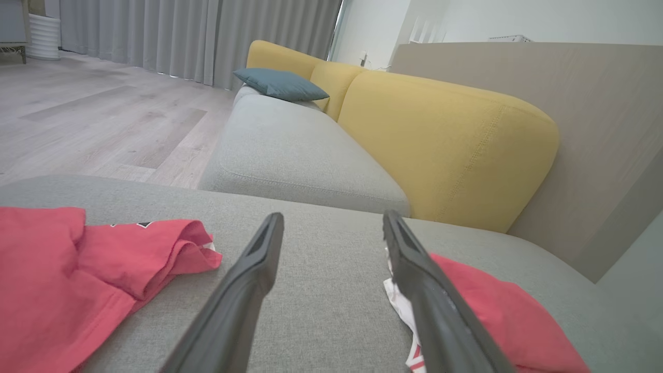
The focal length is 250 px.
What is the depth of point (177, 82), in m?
2.834
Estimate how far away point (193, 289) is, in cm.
23.0
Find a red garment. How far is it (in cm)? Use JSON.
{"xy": [84, 273], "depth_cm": 18.3}
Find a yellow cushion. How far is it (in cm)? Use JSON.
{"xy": [461, 141], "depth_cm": 65.7}
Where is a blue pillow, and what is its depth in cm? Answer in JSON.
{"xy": [282, 84], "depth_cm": 155.4}
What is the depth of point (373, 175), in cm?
74.8
